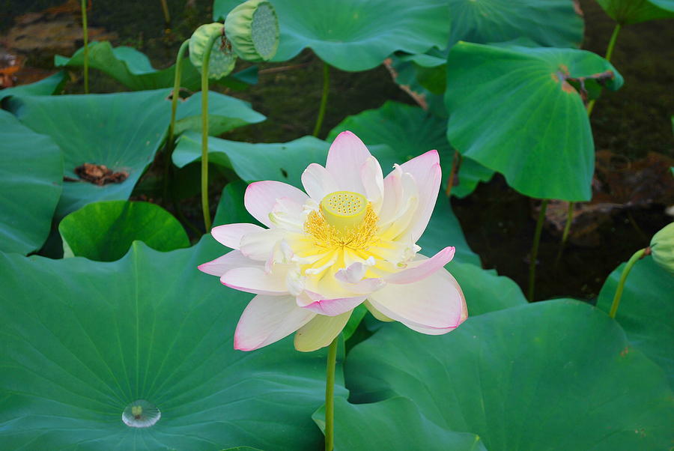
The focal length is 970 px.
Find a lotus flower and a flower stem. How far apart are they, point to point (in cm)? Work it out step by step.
Lotus flower: at (338, 250), depth: about 78.1 cm
Flower stem: at (206, 128), depth: about 110.8 cm
Offset in the image plane: about 20.1 cm
Depth offset = 110.8 - 78.1 = 32.7 cm
Total distance = sqrt(offset in the image plane^2 + depth offset^2) = sqrt(20.1^2 + 32.7^2) = 38.4 cm
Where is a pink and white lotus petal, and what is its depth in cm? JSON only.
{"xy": [423, 302], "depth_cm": 75.2}
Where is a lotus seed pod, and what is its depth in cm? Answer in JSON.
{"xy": [217, 52], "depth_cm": 111.8}
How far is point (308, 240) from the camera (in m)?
0.79
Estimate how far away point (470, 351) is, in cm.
100.0
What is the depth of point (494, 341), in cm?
100.8
